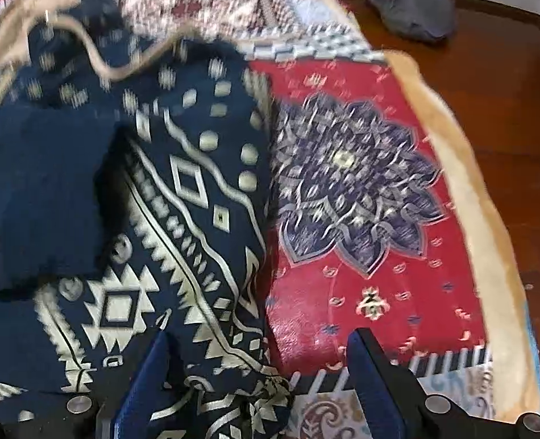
Input: What's the camera's distance to the spot at (252, 161)?
(1) 15 centimeters
(2) 4 centimeters
(3) 29 centimeters
(4) 8 centimeters
Output: (1) 15 centimeters
Input: Checking: how far is the spot at (459, 117) from the spot at (274, 120)?
(1) 46 centimeters
(2) 96 centimeters
(3) 201 centimeters
(4) 420 centimeters
Output: (2) 96 centimeters
Input: Which of the spot at (459, 117) or the spot at (253, 123) is the shorter distance from the camera?
(1) the spot at (459, 117)
(2) the spot at (253, 123)
Output: (2) the spot at (253, 123)
